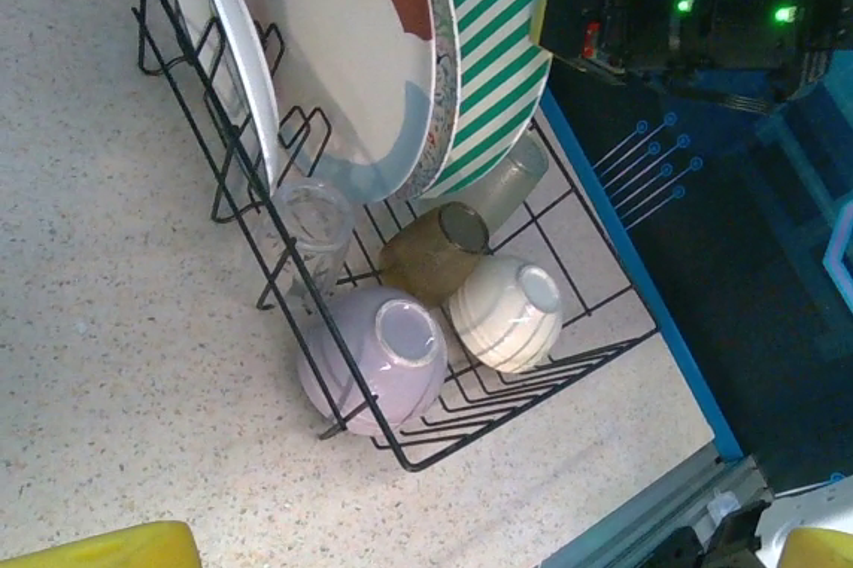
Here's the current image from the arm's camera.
Question: Hey, is the striped plate at pixel (x=504, y=67) more than 0.62m away from the gripper's fingertips if you measure in a straight line? Return JSON.
Answer: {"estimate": false}

Question: Is the white bowl at pixel (x=504, y=310) farther left than the robot hand? Return JSON.
Answer: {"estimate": false}

Question: quick one: in the image, would the white bowl at pixel (x=504, y=310) go down or up to get to the striped plate at pixel (x=504, y=67)? Return JSON.
Answer: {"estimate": "up"}

